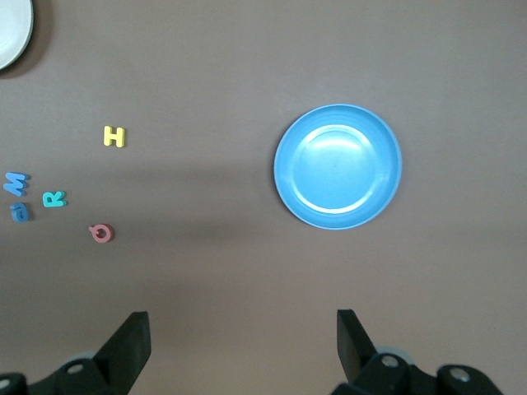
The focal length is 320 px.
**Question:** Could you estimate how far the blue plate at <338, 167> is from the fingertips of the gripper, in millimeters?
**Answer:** About 390 millimeters

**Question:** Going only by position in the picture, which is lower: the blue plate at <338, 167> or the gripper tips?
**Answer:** The gripper tips

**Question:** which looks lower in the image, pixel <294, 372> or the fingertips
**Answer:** Pixel <294, 372>

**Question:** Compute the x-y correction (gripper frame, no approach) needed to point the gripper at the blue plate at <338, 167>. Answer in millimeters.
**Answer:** Right by 132 millimeters; up by 69 millimeters

